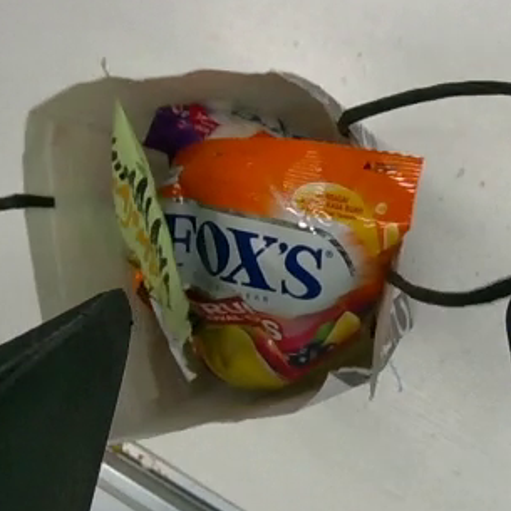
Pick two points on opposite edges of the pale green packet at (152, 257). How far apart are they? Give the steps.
Physical size ≈ 8.4 cm
Edge pixels: (114, 128), (180, 350)
Size in pixels = √((180 - 114)² + (350 - 128)²) = 232 px
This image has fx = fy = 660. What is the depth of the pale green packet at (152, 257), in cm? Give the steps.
Distance = focal length · physical size / size in pixels = 660 · 8.4 / 232 = 23.9 cm
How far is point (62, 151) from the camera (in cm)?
24.5
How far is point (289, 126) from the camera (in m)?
0.246
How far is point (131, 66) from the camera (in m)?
0.465
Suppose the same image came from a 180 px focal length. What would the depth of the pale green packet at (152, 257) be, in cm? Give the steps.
Distance = focal length · physical size / size in pixels = 180 · 8.4 / 232 = 6.5 cm
